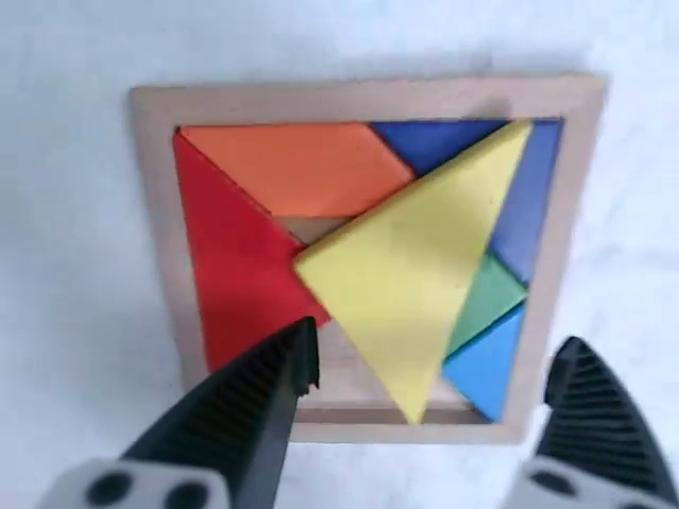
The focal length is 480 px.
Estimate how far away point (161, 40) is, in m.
0.116
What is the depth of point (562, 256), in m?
0.132
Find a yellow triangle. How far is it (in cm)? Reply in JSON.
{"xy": [393, 275], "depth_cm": 13.1}
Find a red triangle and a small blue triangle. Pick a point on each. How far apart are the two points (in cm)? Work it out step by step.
Red triangle: at (250, 291), depth ≈ 14.1 cm
Small blue triangle: at (480, 368), depth ≈ 15.0 cm
Difference across the image ≈ 7.4 cm
Depth difference = 15.0 − 14.1 = 0.9 cm
Total distance = √(difference across the image² + depth difference²) = √(7.4² + 0.9²) = 7.5 cm
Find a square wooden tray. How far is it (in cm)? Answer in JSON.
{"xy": [350, 410], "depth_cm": 16.8}
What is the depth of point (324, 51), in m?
0.117
